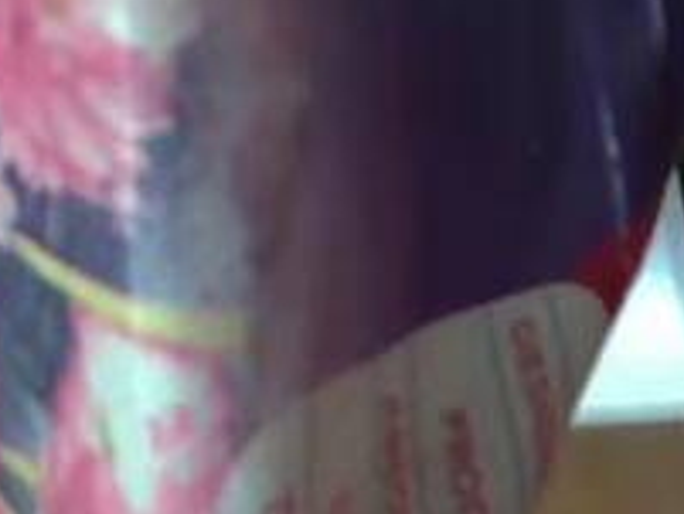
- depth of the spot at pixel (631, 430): 299 mm
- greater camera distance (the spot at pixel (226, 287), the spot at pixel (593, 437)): the spot at pixel (593, 437)
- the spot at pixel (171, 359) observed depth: 59 mm
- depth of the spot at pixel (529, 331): 71 mm
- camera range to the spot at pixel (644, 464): 295 mm
